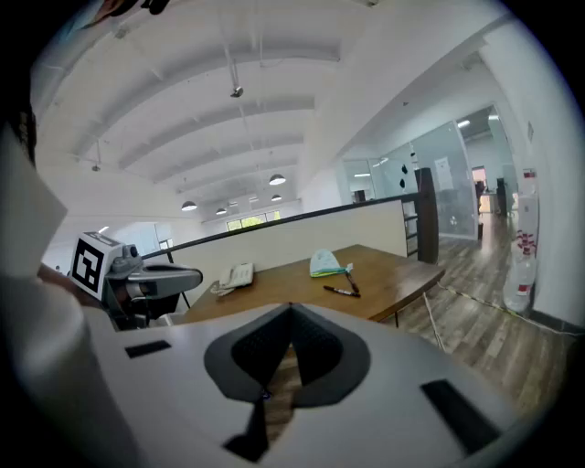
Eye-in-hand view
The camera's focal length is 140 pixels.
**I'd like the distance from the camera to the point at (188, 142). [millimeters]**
2533 mm

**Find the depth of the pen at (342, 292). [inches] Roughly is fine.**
17 in

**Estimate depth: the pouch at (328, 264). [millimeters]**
612 mm

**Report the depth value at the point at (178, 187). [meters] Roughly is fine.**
3.94 m

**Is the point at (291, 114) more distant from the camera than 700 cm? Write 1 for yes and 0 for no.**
0

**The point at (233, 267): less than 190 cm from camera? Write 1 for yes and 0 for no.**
1

